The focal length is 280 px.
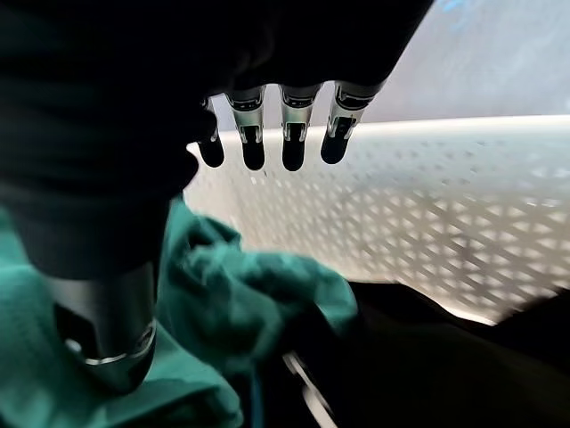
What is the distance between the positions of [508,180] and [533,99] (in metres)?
0.204

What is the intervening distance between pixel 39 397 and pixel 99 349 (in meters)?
0.028

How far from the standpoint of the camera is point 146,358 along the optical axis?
90mm

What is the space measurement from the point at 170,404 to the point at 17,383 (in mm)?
45

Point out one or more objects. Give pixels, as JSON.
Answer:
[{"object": "teal cloth", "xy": [249, 294]}]

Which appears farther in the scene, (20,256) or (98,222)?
(20,256)

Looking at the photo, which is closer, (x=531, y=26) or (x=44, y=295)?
(x=44, y=295)

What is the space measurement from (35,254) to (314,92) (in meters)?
0.094

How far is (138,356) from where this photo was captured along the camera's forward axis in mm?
86

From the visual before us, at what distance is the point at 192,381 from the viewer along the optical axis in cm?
9.9

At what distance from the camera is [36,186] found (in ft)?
0.183

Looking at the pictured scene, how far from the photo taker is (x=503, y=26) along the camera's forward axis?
0.278 meters

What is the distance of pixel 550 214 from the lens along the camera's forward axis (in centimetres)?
15.5

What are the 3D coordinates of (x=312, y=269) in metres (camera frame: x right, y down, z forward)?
(0.019, 0.020, 0.132)

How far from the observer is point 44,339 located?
0.285ft

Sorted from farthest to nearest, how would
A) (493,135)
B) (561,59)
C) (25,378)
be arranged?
1. (561,59)
2. (493,135)
3. (25,378)

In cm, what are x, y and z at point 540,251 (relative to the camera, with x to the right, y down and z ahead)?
(15.7, 1.4, 16.4)

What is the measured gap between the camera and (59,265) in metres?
0.065
